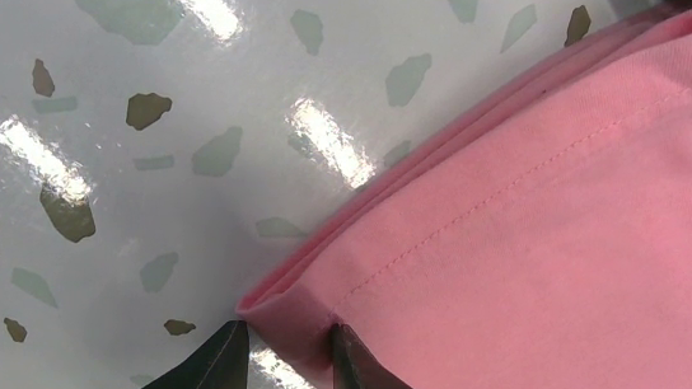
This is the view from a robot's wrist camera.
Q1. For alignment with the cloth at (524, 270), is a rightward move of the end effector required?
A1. yes

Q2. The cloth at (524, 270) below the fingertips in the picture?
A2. no

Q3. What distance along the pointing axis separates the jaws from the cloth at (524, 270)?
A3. 0.022 metres

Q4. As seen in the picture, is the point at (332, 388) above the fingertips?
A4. no

